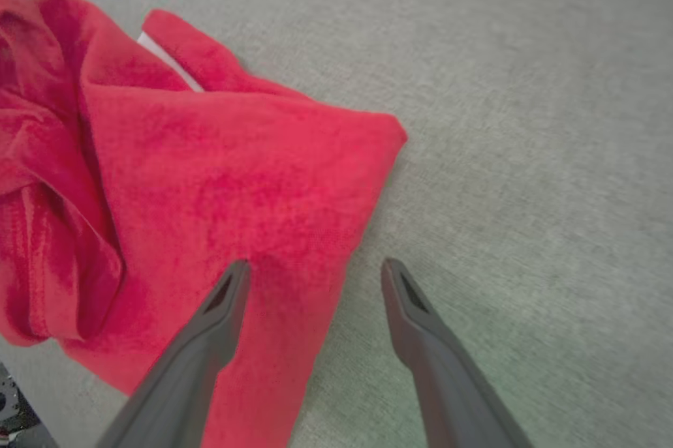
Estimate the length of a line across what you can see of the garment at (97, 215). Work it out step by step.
True span ≈ 16.5 cm
Endpoints: (39, 341), (187, 24)
Span in the image = √((187 − 39)² + (341 − 24)²) = 350 px
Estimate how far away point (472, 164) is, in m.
0.148
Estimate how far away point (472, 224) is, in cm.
14.1
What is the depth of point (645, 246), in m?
0.127
